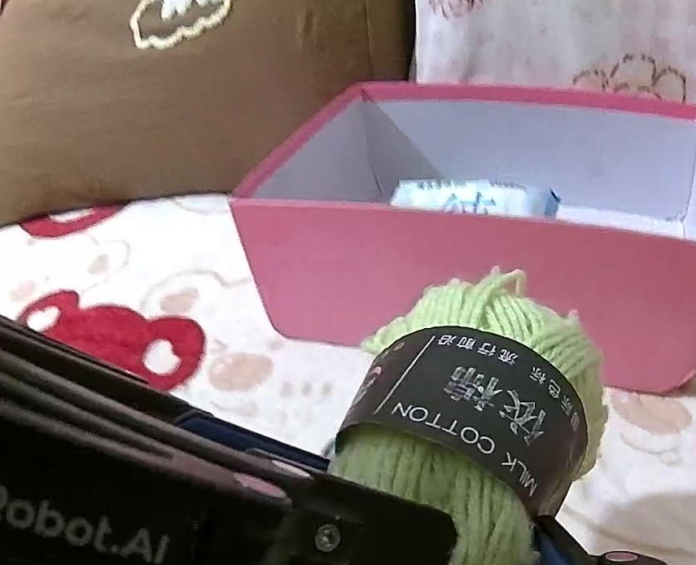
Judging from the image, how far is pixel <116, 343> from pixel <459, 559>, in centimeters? 40.0 cm
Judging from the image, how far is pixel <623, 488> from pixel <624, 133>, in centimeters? 27.9 cm
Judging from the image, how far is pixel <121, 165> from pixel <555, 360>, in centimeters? 58.4 cm
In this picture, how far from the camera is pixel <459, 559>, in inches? 4.2 in
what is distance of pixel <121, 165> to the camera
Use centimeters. 62.1 cm
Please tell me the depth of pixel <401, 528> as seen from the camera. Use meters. 0.099 m
